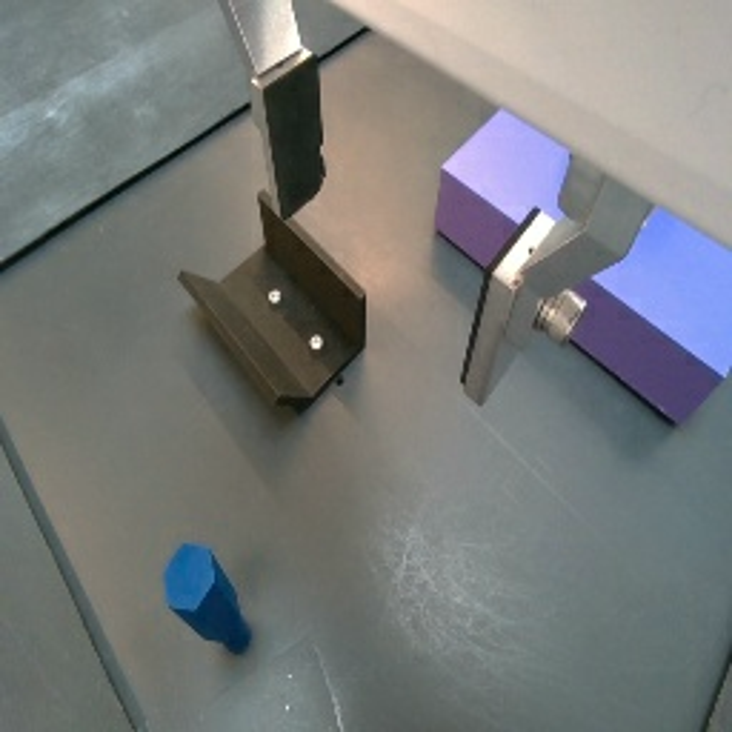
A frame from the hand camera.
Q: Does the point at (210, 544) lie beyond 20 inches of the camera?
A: No
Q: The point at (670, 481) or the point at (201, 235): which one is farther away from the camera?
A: The point at (201, 235)
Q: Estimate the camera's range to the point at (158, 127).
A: Approximately 17.8 inches
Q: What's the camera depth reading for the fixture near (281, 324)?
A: Approximately 14.2 inches
